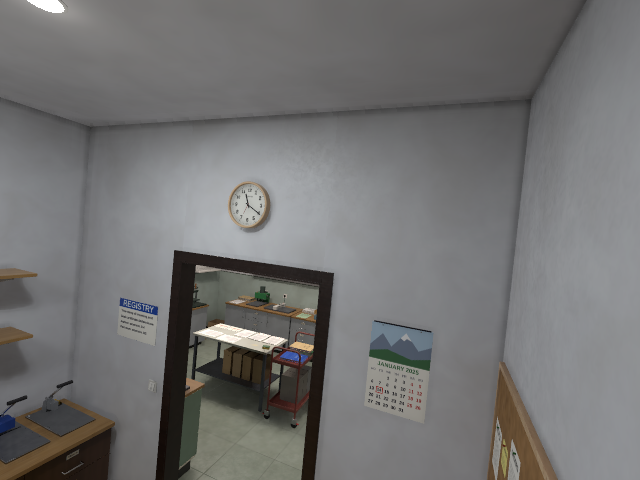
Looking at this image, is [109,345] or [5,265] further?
[109,345]

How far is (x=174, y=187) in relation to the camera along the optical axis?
7.635ft

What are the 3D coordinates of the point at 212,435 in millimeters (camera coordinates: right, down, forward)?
(-1223, 2224, 3606)

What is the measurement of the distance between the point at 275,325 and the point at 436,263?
16.169ft

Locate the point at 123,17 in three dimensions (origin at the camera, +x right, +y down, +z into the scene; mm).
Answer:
(-715, -810, 1154)

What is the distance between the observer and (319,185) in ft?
6.189

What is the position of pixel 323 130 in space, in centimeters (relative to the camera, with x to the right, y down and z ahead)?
(2.1, -65.0, 188.1)

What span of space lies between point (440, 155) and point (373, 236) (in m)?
0.542

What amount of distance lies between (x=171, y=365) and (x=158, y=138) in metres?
1.687

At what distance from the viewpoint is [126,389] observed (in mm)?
2494

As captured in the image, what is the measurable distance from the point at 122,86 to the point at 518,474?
2491mm

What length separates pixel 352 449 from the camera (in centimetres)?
179.0

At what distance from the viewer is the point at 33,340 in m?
2.469

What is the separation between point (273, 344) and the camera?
4.384m

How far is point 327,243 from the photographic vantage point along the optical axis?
1863mm

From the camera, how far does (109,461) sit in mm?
2559

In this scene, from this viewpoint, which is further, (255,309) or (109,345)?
(255,309)

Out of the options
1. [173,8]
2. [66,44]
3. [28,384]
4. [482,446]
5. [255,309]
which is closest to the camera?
[173,8]

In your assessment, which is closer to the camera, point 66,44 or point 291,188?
point 66,44

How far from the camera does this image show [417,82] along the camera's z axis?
1.426 m

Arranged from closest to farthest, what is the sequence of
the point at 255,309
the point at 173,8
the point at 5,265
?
the point at 173,8 < the point at 5,265 < the point at 255,309

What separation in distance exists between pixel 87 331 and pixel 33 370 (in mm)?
423

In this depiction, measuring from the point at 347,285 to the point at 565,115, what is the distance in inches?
47.84
